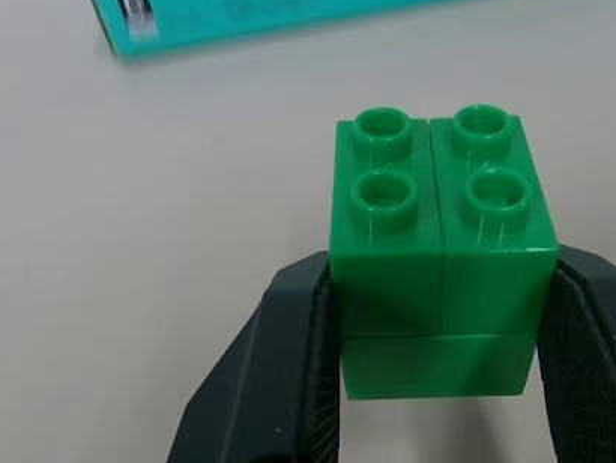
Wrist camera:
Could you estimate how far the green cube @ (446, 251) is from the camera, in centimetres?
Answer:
Its depth is about 8.2 centimetres.
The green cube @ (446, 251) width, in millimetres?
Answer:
I'd put it at 31 millimetres.
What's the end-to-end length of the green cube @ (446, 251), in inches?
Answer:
Roughly 1.9 inches.
